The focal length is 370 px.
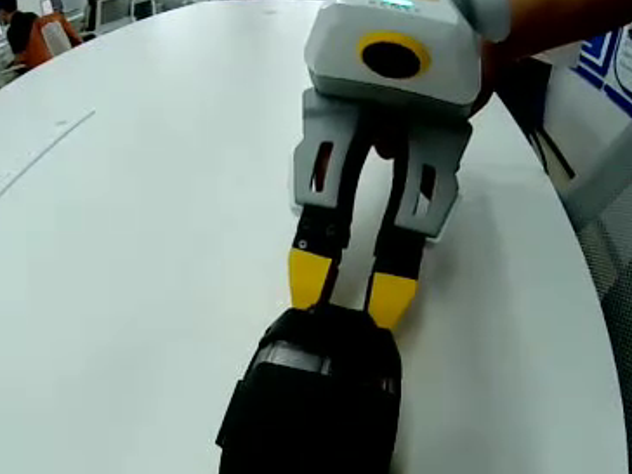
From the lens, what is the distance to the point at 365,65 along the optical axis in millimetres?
139

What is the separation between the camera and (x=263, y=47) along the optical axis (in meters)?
0.629

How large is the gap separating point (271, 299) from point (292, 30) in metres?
0.759

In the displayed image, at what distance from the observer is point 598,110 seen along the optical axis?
1682 mm

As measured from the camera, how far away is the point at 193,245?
239mm

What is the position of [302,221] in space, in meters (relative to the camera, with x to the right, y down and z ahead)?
(-0.007, -0.008, 0.184)

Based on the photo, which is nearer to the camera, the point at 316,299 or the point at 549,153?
the point at 316,299

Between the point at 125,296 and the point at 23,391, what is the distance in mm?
92

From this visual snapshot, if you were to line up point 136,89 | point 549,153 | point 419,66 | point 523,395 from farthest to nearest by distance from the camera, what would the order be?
point 549,153 → point 136,89 → point 523,395 → point 419,66

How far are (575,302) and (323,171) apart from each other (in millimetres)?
203

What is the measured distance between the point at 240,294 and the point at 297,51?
1.787ft

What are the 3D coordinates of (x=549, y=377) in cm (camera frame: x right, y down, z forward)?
(14.1, 7.7, 17.5)

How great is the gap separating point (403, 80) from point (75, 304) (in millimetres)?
227

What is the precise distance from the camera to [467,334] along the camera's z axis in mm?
196

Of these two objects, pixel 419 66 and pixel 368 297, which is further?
pixel 368 297

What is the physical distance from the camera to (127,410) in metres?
0.154

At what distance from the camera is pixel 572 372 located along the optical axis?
177mm

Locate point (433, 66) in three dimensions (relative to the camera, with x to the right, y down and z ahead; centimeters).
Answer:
(4.5, -6.9, 12.9)

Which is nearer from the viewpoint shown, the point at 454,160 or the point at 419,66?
the point at 419,66

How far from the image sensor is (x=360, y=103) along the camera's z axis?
0.180 m

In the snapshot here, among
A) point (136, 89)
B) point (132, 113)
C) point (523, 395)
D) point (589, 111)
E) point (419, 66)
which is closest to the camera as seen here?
point (419, 66)

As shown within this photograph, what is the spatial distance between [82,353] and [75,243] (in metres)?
0.103

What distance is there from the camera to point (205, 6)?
4.089ft
